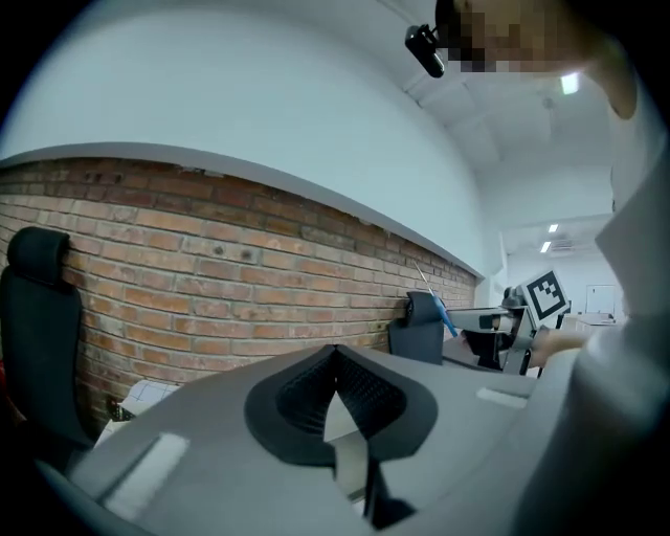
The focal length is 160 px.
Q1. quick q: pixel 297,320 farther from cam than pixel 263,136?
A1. yes

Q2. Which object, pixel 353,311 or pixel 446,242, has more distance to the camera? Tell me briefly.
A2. Between pixel 353,311 and pixel 446,242, the one lying at greater depth is pixel 446,242.

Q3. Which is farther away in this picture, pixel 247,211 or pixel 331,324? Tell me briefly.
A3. Of pixel 247,211 and pixel 331,324, the one farther from the camera is pixel 331,324.

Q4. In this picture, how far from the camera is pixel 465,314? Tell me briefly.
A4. Pixel 465,314 is at a depth of 0.193 meters.

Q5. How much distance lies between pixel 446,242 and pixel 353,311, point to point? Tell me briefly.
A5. From pixel 446,242 to pixel 353,311 it is 0.734 meters.

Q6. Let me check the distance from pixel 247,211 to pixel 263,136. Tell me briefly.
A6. Pixel 247,211 and pixel 263,136 are 0.230 meters apart.

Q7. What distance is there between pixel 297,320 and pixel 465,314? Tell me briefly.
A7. Straight-line distance, pixel 297,320 to pixel 465,314: 0.478 meters.

